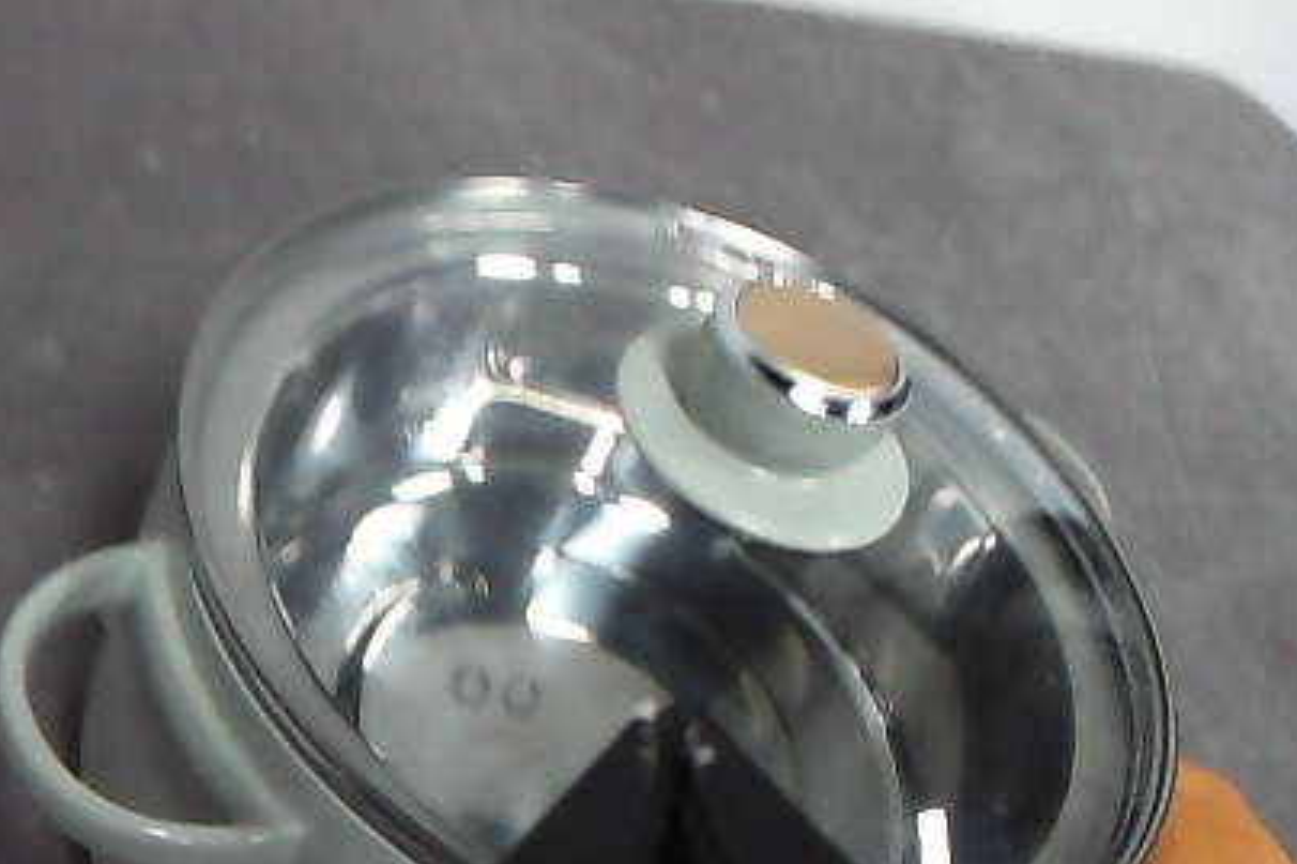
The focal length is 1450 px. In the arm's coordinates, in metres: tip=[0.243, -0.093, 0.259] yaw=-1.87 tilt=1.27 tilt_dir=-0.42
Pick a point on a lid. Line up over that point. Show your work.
Lid: at (553, 460)
Going straight down, the gripper lands: below the image
Error right in the image ≈ 0.025 m
Error up in the image ≈ 0.246 m
Image right, in the arm's axes = (cos(yaw), sin(yaw)) = (cos(-1.87), sin(-1.87)) = (-0.295, -0.956)
Image up, in the arm's axes = (-sin(yaw), cos(yaw)) = (0.956, -0.295)
Move = error right × image right + error up × image up = 0.025 × (-0.295, -0.956) + 0.246 × (0.956, -0.295) = (0.228, -0.096) m
Goal = tip + move = (0.243, -0.093) + (0.228, -0.096) = (0.471, -0.189) m
Length of the move = √(0.228² + (-0.096)²) = 0.247 m
Lined up already (within 0.02 m)? 0.247 ≥ 0.02, so no
